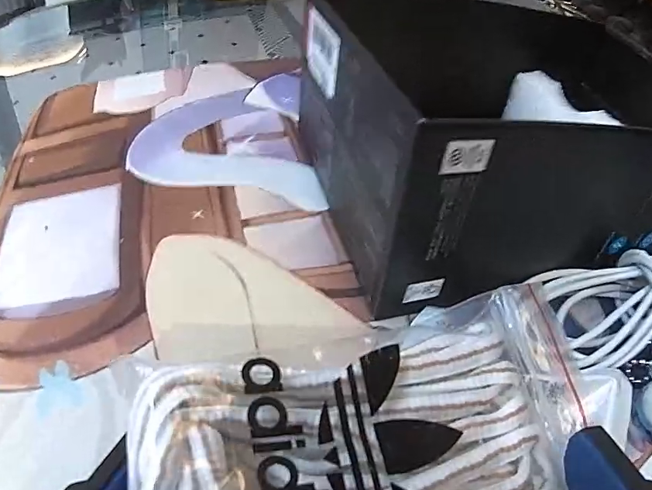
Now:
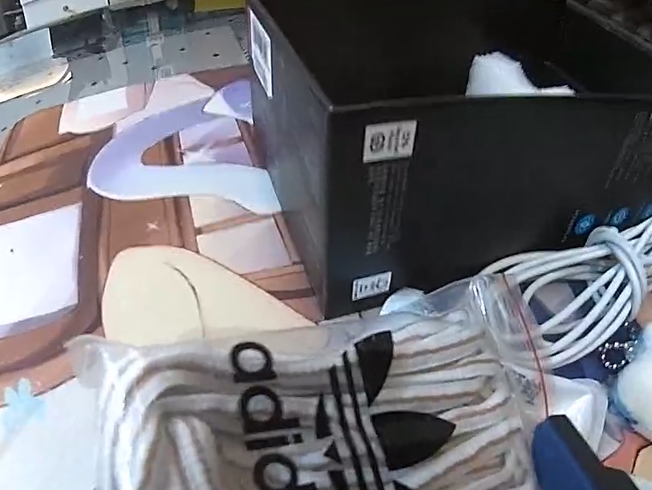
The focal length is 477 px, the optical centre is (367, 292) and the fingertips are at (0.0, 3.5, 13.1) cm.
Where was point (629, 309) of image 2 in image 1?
out of view
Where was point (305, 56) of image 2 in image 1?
[383, 65]
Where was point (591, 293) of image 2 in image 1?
[623, 311]
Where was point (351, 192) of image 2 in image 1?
[423, 201]
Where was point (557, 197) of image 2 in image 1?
[593, 218]
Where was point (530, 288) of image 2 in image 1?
[566, 302]
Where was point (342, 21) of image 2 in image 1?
[404, 29]
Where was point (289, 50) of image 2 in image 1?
[368, 56]
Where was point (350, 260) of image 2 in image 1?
[409, 264]
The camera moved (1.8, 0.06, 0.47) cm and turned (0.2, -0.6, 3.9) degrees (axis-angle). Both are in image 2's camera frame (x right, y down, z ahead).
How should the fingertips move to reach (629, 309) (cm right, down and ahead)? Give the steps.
Same point in image 1: out of view, so can't triangulate
Depth ≈ 14.3 cm
Right of the camera ≈ 8.8 cm
Down from the camera ≈ 0.6 cm
Offset = (right, down, depth) - fingertips = (8.8, 0.6, 14.3) - (0.0, 3.5, 13.1) = (8.8, -2.9, 1.2) cm
Between the fingers? no
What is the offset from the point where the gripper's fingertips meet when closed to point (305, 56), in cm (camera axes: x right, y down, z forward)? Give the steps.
Same point in image 1: (383, 65)
Lens distortion: too large to triangulate
Depth ≈ 19.3 cm
Right of the camera ≈ -2.8 cm
Down from the camera ≈ -10.5 cm
Offset = (right, down, depth) - fingertips = (-2.8, -10.5, 19.3) - (0.0, 3.5, 13.1) = (-2.8, -14.0, 6.2) cm
Between the fingers? no
